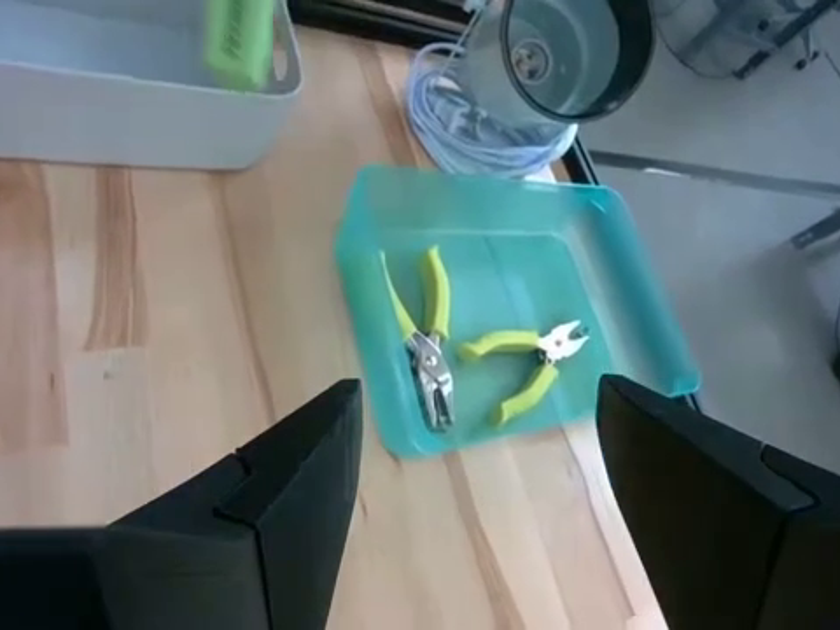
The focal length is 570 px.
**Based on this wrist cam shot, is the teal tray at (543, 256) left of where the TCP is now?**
no

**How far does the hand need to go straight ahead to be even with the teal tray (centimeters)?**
roughly 40.1 centimetres

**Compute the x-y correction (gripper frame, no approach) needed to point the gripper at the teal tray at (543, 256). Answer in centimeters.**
right 8.3 centimetres, down 7.8 centimetres

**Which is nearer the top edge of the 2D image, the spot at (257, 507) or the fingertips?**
the fingertips

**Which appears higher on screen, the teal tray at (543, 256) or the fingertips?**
the teal tray at (543, 256)

